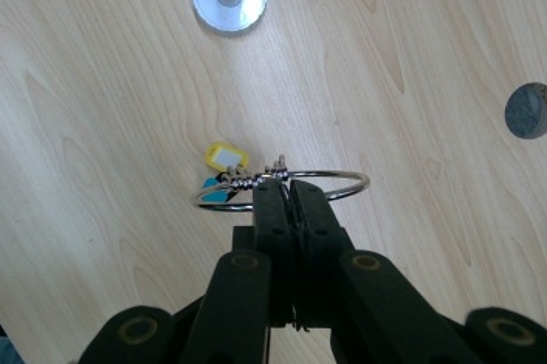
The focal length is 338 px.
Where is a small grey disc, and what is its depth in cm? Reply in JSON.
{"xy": [532, 110], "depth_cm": 30.7}
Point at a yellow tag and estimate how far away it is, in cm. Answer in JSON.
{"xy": [227, 157], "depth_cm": 29.0}
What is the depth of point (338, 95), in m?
0.29
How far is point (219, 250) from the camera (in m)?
0.31
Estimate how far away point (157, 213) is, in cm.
29.6
